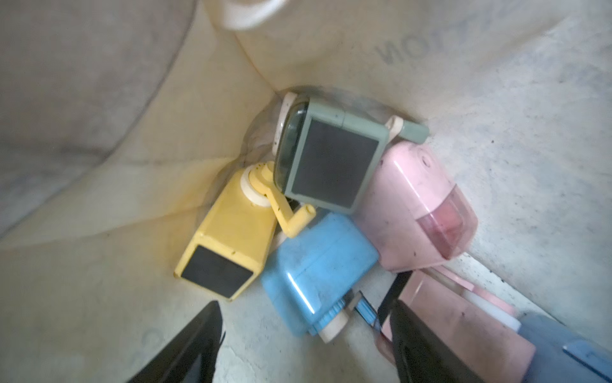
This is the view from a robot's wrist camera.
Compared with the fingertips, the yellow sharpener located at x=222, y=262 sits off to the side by 5.1 centimeters to the left.
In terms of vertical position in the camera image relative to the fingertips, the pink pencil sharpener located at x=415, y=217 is further up.
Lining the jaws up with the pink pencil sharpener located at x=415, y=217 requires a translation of 7.2 centimeters to the right and 1.0 centimeters up.
